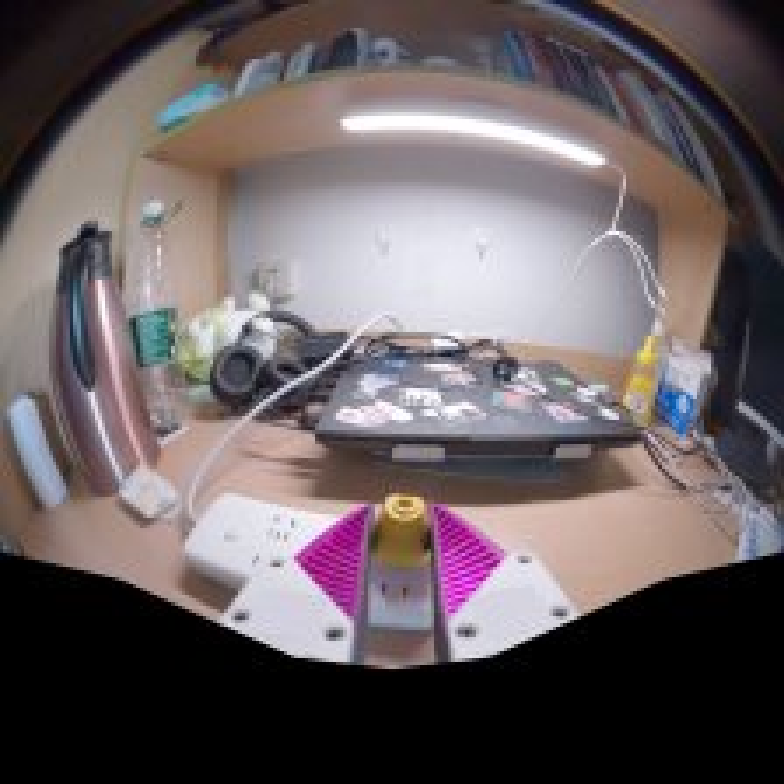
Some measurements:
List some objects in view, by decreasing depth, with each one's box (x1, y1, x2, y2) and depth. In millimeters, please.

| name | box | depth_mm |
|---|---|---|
| green plush toy | [178, 290, 273, 382] | 433 |
| black headphones | [210, 312, 315, 410] | 407 |
| yellow glue bottle | [623, 336, 658, 424] | 370 |
| black laptop with stickers | [315, 357, 637, 462] | 303 |
| clear plastic bottle | [122, 203, 186, 438] | 278 |
| white power strip | [186, 494, 336, 588] | 173 |

